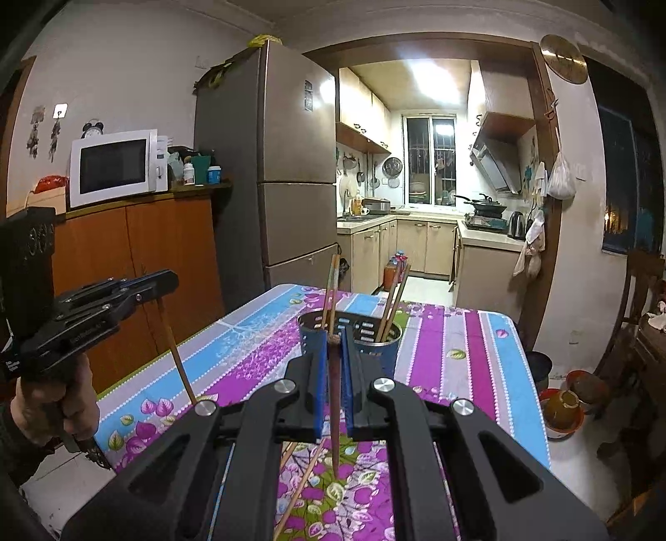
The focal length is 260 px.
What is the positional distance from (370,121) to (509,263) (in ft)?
6.712

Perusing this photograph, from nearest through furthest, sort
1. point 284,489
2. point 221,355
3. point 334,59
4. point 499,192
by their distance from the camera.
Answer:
point 284,489
point 221,355
point 334,59
point 499,192

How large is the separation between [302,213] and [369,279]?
1.346m

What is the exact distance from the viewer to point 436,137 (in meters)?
3.040

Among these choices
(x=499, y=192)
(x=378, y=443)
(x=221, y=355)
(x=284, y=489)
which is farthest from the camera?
(x=499, y=192)

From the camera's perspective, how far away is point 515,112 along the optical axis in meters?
1.086

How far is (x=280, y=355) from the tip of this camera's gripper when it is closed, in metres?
0.421

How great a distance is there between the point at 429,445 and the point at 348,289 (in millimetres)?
1964

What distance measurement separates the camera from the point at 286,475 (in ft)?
0.824

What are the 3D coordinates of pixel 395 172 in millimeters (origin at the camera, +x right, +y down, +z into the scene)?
(868, -1450, 3343)

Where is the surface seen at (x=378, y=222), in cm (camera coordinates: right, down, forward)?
(43.3, -51.8, 244.1)

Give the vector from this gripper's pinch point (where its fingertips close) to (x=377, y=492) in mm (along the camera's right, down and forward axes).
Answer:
(51, 227, 94)

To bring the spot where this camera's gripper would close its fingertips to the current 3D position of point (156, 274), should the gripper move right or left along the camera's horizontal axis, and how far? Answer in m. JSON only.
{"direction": "left", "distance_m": 0.144}

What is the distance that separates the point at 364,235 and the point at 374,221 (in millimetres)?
321

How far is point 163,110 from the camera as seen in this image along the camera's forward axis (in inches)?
36.30

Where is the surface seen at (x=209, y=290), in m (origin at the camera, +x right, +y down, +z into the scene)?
(-0.572, 0.068, 1.071)

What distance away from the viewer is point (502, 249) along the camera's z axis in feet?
4.610

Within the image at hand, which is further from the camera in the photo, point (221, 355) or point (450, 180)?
point (450, 180)

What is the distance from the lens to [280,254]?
1.090 meters

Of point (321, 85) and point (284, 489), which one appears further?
point (321, 85)

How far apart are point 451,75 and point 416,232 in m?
1.961

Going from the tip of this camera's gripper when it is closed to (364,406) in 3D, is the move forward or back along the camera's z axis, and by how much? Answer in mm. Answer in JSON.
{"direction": "back", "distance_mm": 58}

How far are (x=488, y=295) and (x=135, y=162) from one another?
2.051 m

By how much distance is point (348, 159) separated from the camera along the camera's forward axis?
286.7 centimetres

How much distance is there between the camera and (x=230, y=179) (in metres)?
1.046

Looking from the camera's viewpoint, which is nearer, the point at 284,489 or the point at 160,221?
the point at 284,489

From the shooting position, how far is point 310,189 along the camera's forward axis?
3.928 feet
